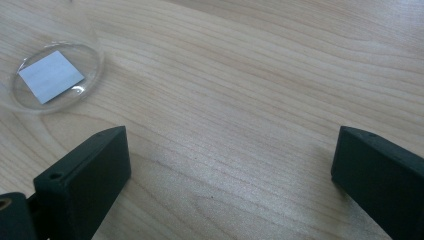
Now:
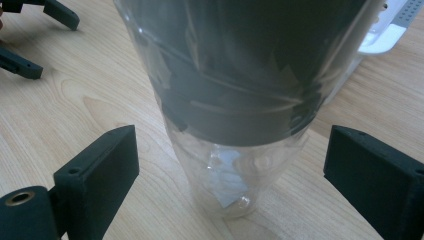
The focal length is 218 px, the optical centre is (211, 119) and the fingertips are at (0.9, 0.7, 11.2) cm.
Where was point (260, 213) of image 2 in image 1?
[96, 102]
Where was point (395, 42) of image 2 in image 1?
out of view
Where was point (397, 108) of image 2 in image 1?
out of view
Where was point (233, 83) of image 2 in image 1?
out of view
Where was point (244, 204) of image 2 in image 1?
[75, 94]
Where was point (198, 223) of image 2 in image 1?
[1, 131]
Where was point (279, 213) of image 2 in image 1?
[123, 99]
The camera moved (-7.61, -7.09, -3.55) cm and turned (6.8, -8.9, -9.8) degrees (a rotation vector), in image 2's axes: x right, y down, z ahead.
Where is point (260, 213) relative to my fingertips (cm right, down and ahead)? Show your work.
Match in image 1: (96, 102)
Lens distortion: small
Corrected for the turn = (96, 102) rotated by (-6.8, 8.9, 9.8) degrees = (139, 113)
Parallax in x = 139 - 260 = -121 px
Pixels from centre = 139 - 211 = -72 px
Depth = (focal length * move right - pixels from centre * move ahead) / parallax = (218 * (-7.61) - (-72) * (-3.55)) / (-121) = (-1658.98 - 255.6) / (-121) = -1914.58 / (-121) = 15.8 cm
Right of the camera = (x - centre x) * depth / focal length = (260 - 211) * 15.8 / 218 = 3.6 cm
Down from the camera = (y - centre y) * depth / focal length = (213 - 119) * 15.8 / 218 = 6.8 cm
Offset = (right, down, depth) - fingertips = (3.6, 6.8, 15.8) - (0.9, 0.7, 11.2) = (2.7, 6.1, 4.6) cm
Between the fingers? no
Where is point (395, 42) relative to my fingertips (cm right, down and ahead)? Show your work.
Match in image 1: out of view, so can't triangulate
Depth by eye ~ 14.2 cm
Right of the camera = (x - centre x) * depth / focal length = (395 - 211) * 14.2 / 218 = 12.0 cm
Down from the camera = (y - centre y) * depth / focal length = (42 - 119) * 14.2 / 218 = -5.0 cm
Offset = (right, down, depth) - fingertips = (12.0, -5.0, 14.2) - (0.9, 0.7, 11.2) = (11.1, -5.7, 3.0) cm
Between the fingers? no
